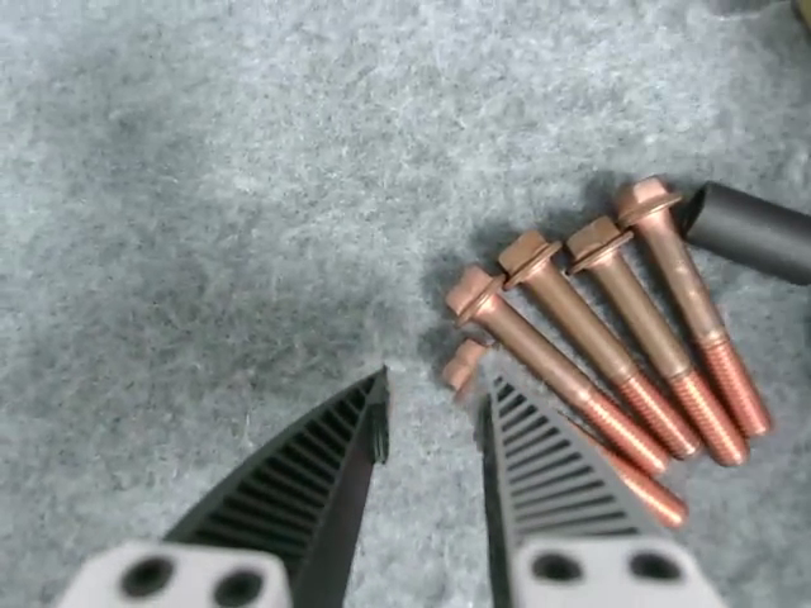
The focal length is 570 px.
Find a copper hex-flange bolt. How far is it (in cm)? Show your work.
Location: (643, 202)
Edges: (638, 183), (736, 422)
Span in pixels = √((736 − 638)² + (422 − 183)²) = 258 px
Real span ≈ 6.9 cm
Depth = focal length × real span / span in pixels = 570 × 6.9 / 258 = 15.2 cm
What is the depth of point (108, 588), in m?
0.070
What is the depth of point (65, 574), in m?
0.173
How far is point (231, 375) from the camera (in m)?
0.176
